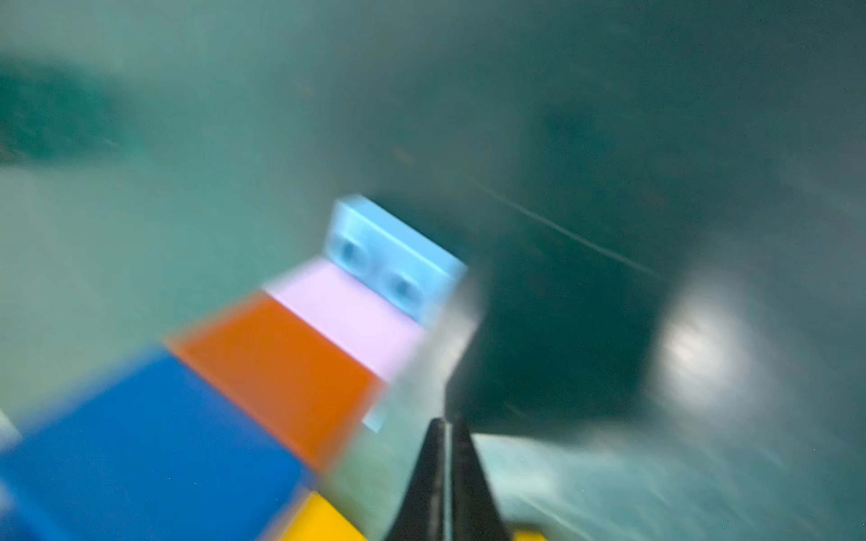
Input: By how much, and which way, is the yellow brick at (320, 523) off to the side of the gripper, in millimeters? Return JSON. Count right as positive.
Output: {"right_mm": -55}
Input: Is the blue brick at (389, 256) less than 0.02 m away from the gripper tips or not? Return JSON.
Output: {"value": false}
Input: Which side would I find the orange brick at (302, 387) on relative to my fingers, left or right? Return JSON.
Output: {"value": "left"}
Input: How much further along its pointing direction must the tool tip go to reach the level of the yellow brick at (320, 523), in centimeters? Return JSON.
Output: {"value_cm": 1.3}
